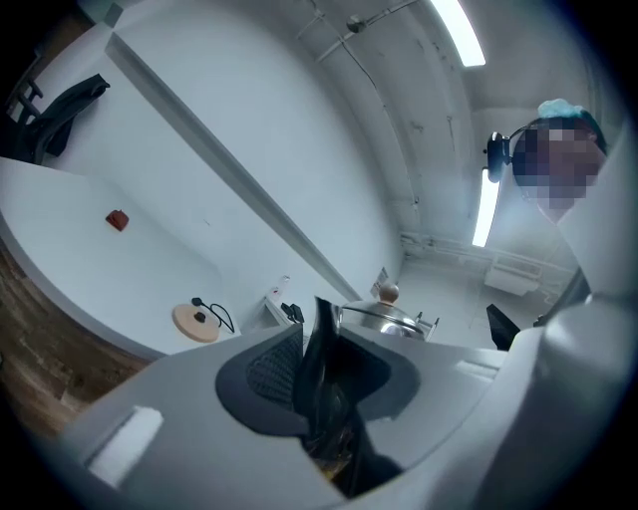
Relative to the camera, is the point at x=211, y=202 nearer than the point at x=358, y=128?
Yep
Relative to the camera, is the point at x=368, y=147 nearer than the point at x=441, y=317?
Yep
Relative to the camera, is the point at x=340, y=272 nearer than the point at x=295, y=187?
Nope
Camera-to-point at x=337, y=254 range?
176 cm
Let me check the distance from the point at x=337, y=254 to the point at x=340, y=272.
26 cm
